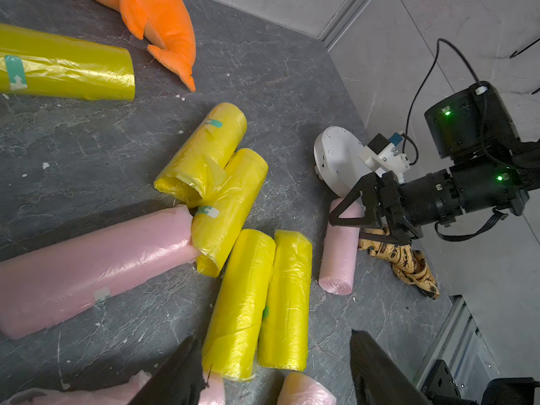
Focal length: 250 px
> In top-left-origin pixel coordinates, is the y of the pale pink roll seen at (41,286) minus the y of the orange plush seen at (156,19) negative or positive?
positive
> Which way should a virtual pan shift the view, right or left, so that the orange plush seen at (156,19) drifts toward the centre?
left
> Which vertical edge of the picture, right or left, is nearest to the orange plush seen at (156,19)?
left
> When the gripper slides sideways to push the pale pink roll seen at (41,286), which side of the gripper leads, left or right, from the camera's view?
left
